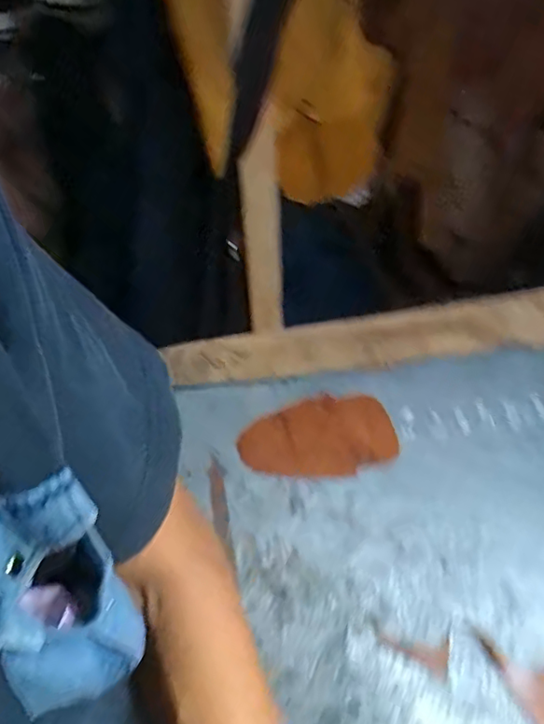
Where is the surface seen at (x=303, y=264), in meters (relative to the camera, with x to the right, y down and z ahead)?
(0.078, -0.238, 1.427)

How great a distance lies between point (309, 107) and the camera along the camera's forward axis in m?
1.250

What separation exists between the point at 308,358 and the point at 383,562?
27.5cm

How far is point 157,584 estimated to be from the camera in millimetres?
304

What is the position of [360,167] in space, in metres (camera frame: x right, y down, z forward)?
(0.207, -0.453, 1.371)

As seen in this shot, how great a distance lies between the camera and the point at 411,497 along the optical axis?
56.5 cm

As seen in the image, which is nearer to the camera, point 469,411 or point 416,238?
point 469,411

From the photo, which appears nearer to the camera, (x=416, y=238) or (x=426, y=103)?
(x=426, y=103)

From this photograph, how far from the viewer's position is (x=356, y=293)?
1.444 metres

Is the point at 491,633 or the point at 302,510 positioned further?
the point at 302,510

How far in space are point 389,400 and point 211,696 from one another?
415mm

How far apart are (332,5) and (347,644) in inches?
42.47

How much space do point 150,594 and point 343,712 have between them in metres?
0.234

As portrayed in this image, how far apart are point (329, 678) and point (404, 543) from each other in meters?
0.139

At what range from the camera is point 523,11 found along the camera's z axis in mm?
904

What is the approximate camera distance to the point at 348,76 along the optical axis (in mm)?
1210

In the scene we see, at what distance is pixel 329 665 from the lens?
1.518 feet

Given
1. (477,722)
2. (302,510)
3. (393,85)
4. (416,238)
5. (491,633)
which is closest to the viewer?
(477,722)

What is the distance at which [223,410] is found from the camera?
2.090ft

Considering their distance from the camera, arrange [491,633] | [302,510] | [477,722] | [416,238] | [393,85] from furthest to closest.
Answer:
[416,238], [393,85], [302,510], [491,633], [477,722]

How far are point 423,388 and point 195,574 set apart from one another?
42.3 centimetres

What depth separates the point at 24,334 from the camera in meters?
0.220

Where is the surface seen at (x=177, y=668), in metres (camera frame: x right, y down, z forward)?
(-0.049, 0.160, 0.294)
